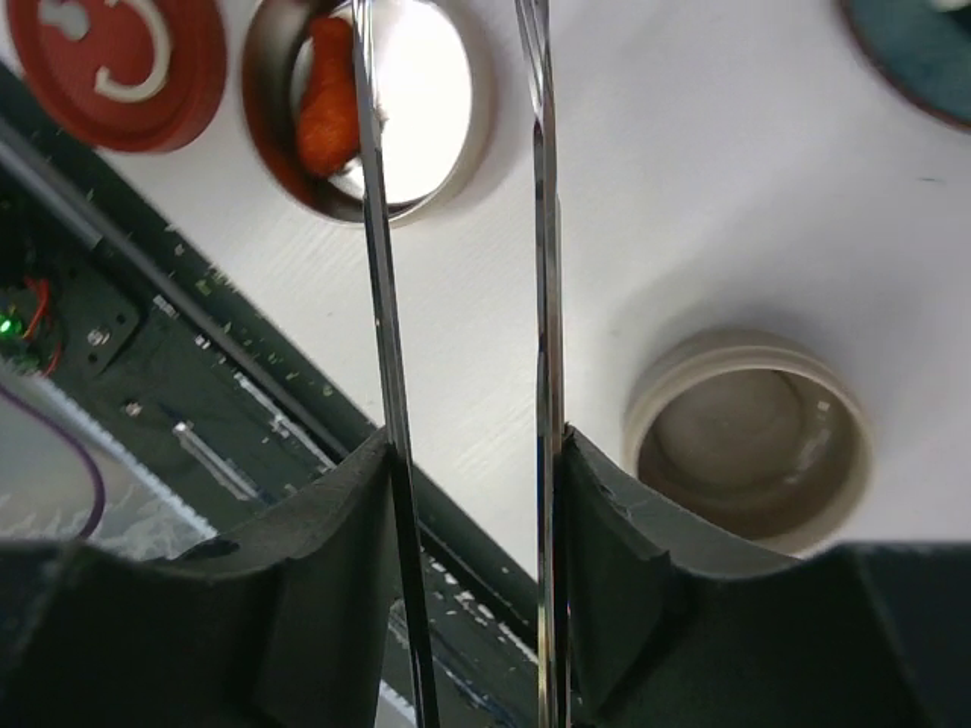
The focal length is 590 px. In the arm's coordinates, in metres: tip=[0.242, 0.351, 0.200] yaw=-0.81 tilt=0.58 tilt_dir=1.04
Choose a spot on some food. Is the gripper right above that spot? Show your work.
Food: at (328, 137)
Spot straight below the gripper: (542, 287)
Error right in the picture ~ -0.100 m
Error up in the picture ~ 0.076 m
Picture right, in the arm's axes = (cos(yaw), sin(yaw)) = (cos(-0.81), sin(-0.81)) = (0.689, -0.724)
Picture up, in the arm's axes = (-sin(yaw), cos(yaw)) = (0.724, 0.689)
Move = error right * picture right + error up * picture up = -0.100 * (0.689, -0.724) + 0.076 * (0.724, 0.689) = (-0.014, 0.125) m
Target = tip + move = (0.242, 0.351) + (-0.014, 0.125) = (0.228, 0.476) m
Length of the move = sqrt((-0.014)**2 + 0.125**2) = 0.126 m
Lined up (within 0.02 m)? 0.126 >= 0.02, so no
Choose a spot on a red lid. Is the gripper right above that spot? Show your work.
Red lid: at (126, 72)
Spot straight below the gripper: (542, 287)
Error right in the picture ~ -0.218 m
Error up in the picture ~ 0.111 m
Picture right, in the arm's axes = (cos(yaw), sin(yaw)) = (cos(-0.81), sin(-0.81)) = (0.689, -0.724)
Picture up, in the arm's axes = (-sin(yaw), cos(yaw)) = (0.724, 0.689)
Move = error right * picture right + error up * picture up = -0.218 * (0.689, -0.724) + 0.111 * (0.724, 0.689) = (-0.070, 0.234) m
Target = tip + move = (0.242, 0.351) + (-0.070, 0.234) = (0.172, 0.585) m
Length of the move = sqrt((-0.070)**2 + 0.234**2) = 0.244 m
Lined up (within 0.02 m)? 0.244 >= 0.02, so no
